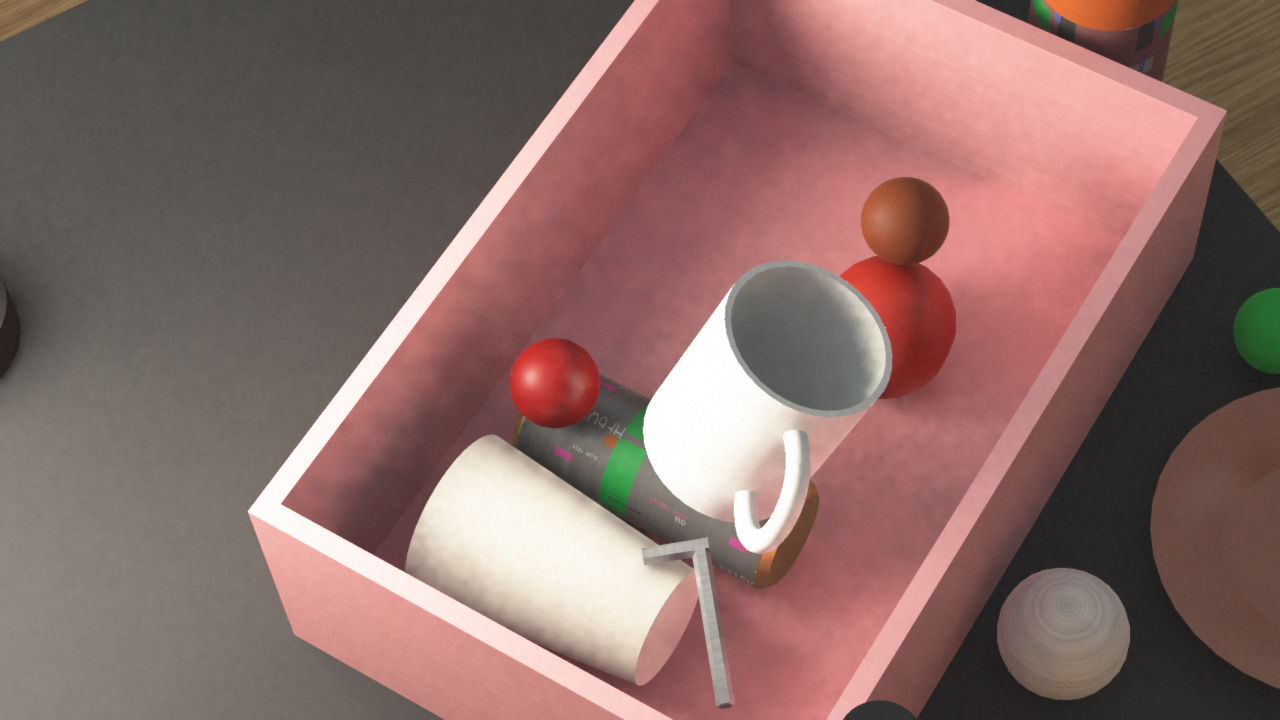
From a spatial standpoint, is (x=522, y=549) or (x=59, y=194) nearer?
(x=522, y=549)

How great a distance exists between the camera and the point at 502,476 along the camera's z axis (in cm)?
116.6

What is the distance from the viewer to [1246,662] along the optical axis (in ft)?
3.841

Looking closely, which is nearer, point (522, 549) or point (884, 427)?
point (522, 549)

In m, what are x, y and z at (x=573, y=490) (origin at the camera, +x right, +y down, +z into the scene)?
(-0.029, 0.057, 1.178)

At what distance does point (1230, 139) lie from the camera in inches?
80.88

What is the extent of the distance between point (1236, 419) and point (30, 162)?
60.4 cm

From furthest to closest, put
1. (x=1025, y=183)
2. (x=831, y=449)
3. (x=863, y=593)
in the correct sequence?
(x=1025, y=183) > (x=863, y=593) > (x=831, y=449)

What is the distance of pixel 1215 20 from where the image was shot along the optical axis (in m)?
2.112

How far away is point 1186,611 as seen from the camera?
1.184 metres

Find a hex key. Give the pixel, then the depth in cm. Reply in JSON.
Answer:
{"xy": [707, 605], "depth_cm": 113.3}

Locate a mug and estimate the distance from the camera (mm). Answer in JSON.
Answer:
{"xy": [747, 426], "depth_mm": 1103}

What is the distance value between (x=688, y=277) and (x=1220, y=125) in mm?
264

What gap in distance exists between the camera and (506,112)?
1359 mm

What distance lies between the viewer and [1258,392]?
4.059 feet

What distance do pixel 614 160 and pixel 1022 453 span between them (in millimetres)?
269

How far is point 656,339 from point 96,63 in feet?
1.103

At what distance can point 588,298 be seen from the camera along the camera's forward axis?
51.07 inches

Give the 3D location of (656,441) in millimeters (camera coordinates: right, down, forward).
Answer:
(7, 35, 1154)
